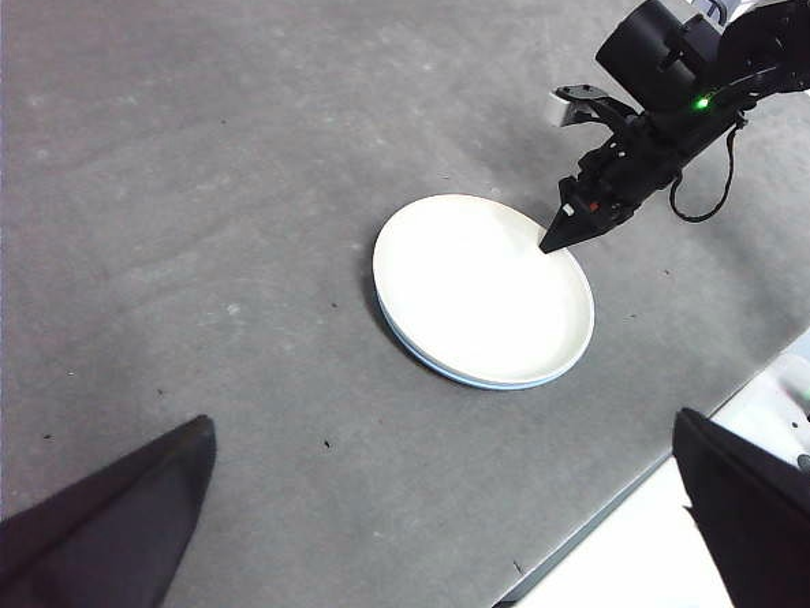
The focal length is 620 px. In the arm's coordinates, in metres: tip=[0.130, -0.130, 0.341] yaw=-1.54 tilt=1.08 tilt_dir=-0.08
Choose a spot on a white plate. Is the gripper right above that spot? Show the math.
White plate: at (496, 313)
Going straight down, the gripper lands: below the image
Offset right in the image ~ 0.107 m
Offset up in the image ~ 0.277 m
Image right, in the arm's axes = (cos(yaw), sin(yaw)) = (cos(-1.54), sin(-1.54)) = (0.031, -1.000)
Image up, in the arm's axes = (-sin(yaw), cos(yaw)) = (1.000, 0.031)
Move = offset right * image right + offset up * image up = 0.107 * (0.031, -1.000) + 0.277 * (1.000, 0.031) = (0.280, -0.098) m
New position = tip + move = (0.130, -0.130) + (0.280, -0.098) = (0.410, -0.228) m
Distance to move = sqrt(0.280**2 + (-0.098)**2) = 0.297 m
Lined up (within 0.02 m)? 0.297 >= 0.02, so no
